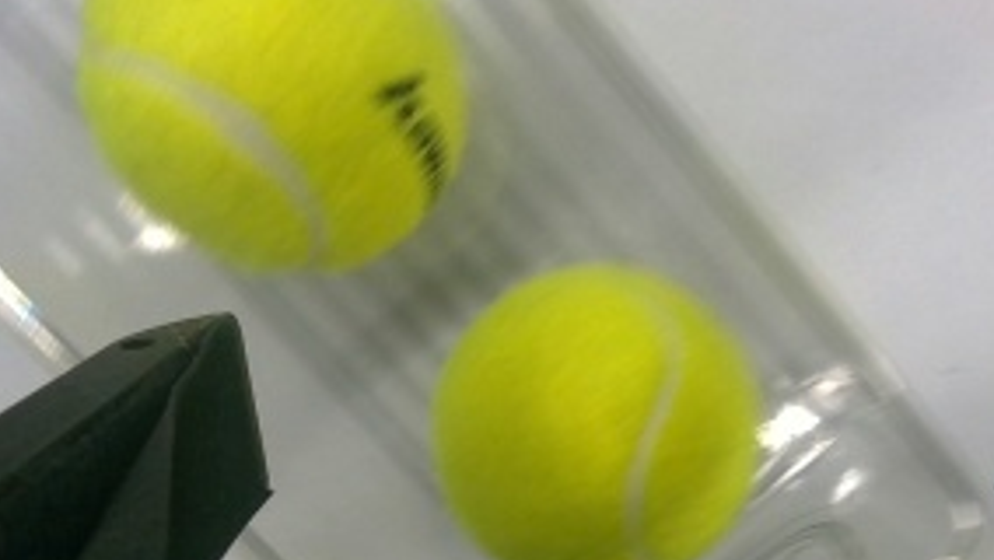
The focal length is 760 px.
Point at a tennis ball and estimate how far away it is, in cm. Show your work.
Pixel: (271, 82)
Opposite edges: (85, 119), (463, 119)
Apparent size = 463 - 85 = 378 px
Actual size: about 6.0 cm
Distance from the camera = focal length * actual size / apparent size = 760 * 6.0 / 378 = 12.1 cm
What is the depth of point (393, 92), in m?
0.121
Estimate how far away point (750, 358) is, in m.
0.198
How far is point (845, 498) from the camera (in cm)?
20.5
